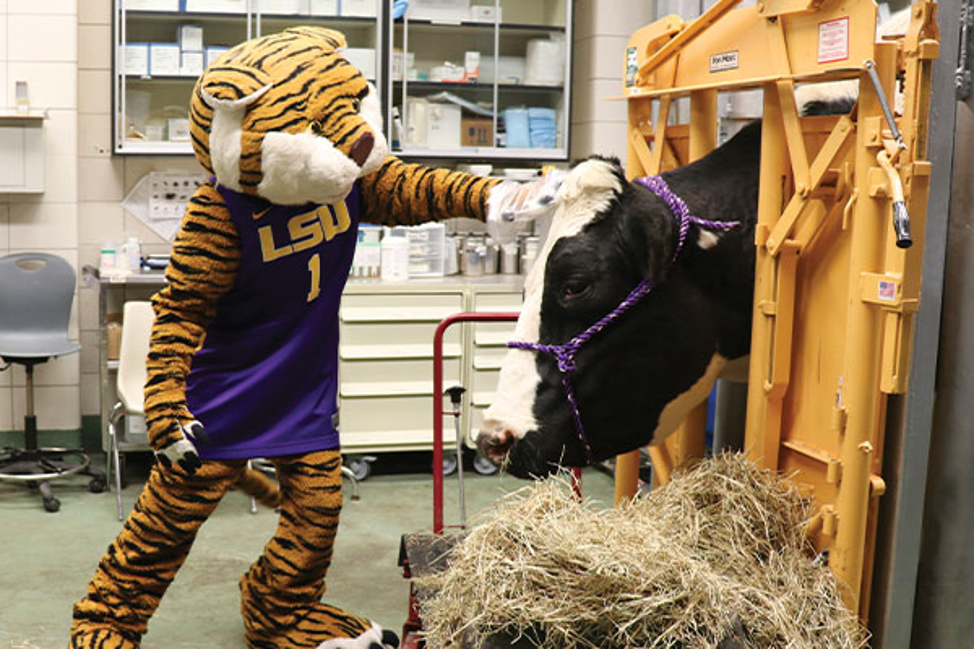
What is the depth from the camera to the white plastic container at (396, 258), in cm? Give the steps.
Edges: (394, 228), (394, 282)
True size parallel to the image plane ≈ 25.6 cm
Size in pixels = 282 - 228 = 54 px
Focal length ≈ 1180 px
Distance from the camera = focal length * true size / size in pixels = 1180 * 25.6 / 54 = 559.4 cm
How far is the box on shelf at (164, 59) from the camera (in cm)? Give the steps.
Edges: (164, 43), (164, 75)
True size parallel to the image plane ≈ 15.1 cm
Size in pixels = 75 - 43 = 32 px
Distance from the camera = focal length * true size / size in pixels = 1180 * 15.1 / 32 = 556.8 cm
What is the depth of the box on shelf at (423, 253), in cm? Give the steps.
Edges: (425, 223), (425, 277)
True size parallel to the image plane ≈ 26.3 cm
Size in pixels = 277 - 223 = 54 px
Distance from the camera = focal length * true size / size in pixels = 1180 * 26.3 / 54 = 574.7 cm
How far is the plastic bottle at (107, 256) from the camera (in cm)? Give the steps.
Edges: (108, 242), (107, 272)
True size parallel to the image plane ≈ 14.3 cm
Size in pixels = sqrt((108 - 107)^2 + (272 - 242)^2) = 30 px
Distance from the camera = focal length * true size / size in pixels = 1180 * 14.3 / 30 = 562.5 cm
